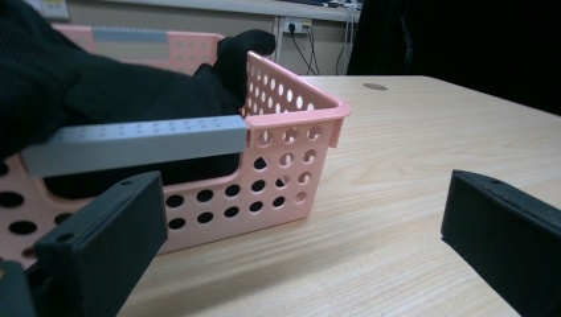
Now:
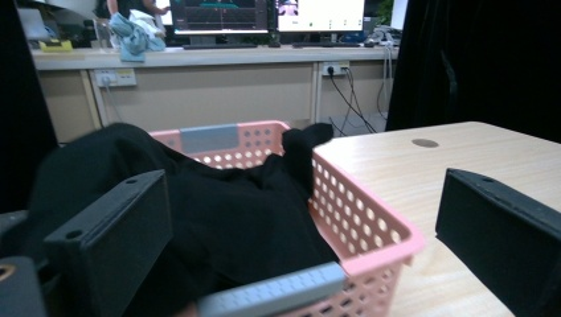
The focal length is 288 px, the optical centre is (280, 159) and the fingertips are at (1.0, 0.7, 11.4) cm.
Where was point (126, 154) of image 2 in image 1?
out of view
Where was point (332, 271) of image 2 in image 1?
[231, 121]
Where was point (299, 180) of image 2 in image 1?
[232, 90]
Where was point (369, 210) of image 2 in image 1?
[299, 99]
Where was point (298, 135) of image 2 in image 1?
[234, 39]
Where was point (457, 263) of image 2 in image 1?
[392, 176]
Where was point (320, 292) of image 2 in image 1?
[217, 142]
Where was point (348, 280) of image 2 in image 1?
[253, 133]
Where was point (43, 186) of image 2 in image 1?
out of view
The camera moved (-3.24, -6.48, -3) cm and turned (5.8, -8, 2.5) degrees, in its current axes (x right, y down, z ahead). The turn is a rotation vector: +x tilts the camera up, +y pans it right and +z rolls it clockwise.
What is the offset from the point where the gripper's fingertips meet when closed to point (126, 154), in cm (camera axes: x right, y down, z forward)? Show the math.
Same point in image 1: out of view, so can't triangulate
Depth by eye: about 24.3 cm
Right of the camera = (x - centre x) * depth / focal length = (126 - 280) * 24.3 / 288 = -13.0 cm
Down from the camera = (y - centre y) * depth / focal length = (154 - 159) * 24.3 / 288 = -0.4 cm
Offset = (right, down, depth) - fingertips = (-13.0, -0.4, 24.3) - (1.0, 0.7, 11.4) = (-14.0, -1.1, 12.9) cm
Would the fingertips close on that exact spot? no
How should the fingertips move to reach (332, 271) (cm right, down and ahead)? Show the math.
Same point in image 1: (231, 121)
Lens distortion: small
Without the rotation = (231, 121) rotated by (-5.8, 8, -2.5) degrees = (271, 152)
Parallax in y = 152 - 271 = -119 px
Pixels from centre = 152 - 159 = -7 px
Depth = (focal length * move down - pixels from centre * move ahead) / parallax = (288 * (-6.48) - (-7) * (-3)) / (-119) = (-1866.24 - 21) / (-119) = -1887.24 / (-119) = 15.9 cm
Right of the camera = (x - centre x) * depth / focal length = (332 - 280) * 15.9 / 288 = 2.9 cm
Down from the camera = (y - centre y) * depth / focal length = (271 - 159) * 15.9 / 288 = 6.2 cm
Offset = (right, down, depth) - fingertips = (2.9, 6.2, 15.9) - (1.0, 0.7, 11.4) = (1.9, 5.5, 4.5) cm
Would the fingertips close on that exact spot? no
